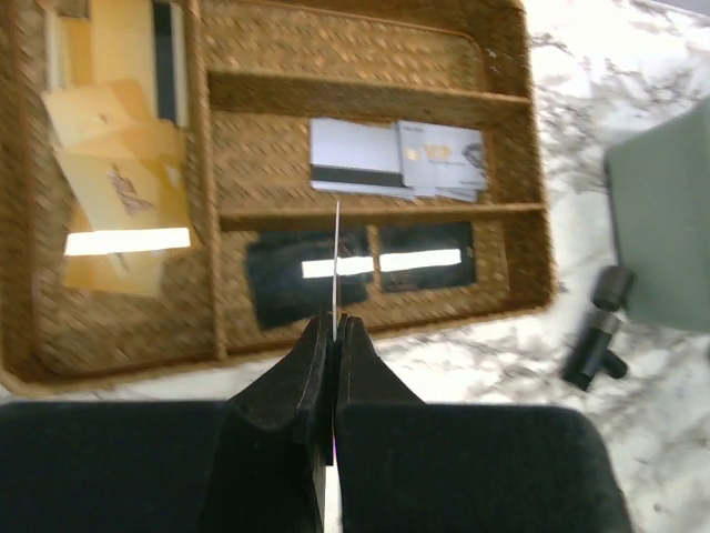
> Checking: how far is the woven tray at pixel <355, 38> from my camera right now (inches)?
13.6
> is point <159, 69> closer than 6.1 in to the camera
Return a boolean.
False
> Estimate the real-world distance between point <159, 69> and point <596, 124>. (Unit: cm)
41.9
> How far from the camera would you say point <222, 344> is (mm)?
236
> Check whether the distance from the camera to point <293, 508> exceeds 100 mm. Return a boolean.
False
